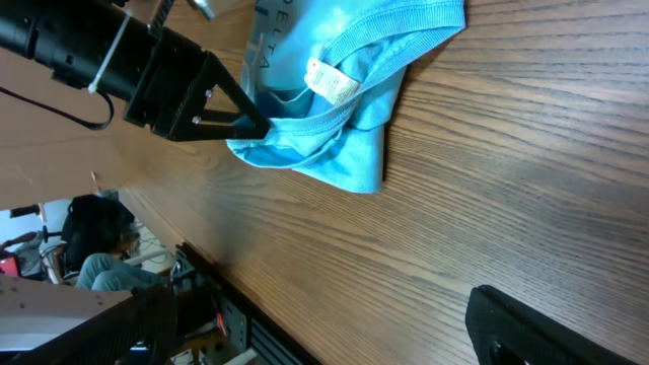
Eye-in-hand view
so where's the white care label relative to the camera? x, y, z please, in metres, axes x right, y up, z forward.
(0.007, 0.080, 0.265)
